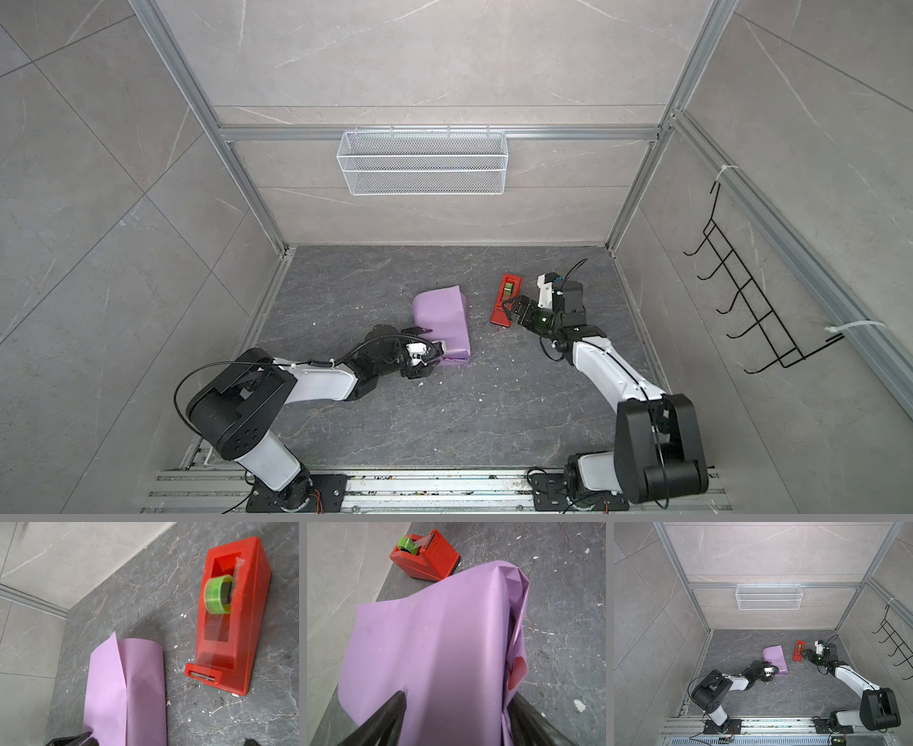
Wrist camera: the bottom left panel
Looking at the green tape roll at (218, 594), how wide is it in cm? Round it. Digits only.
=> 3
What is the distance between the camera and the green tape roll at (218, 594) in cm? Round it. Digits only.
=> 17
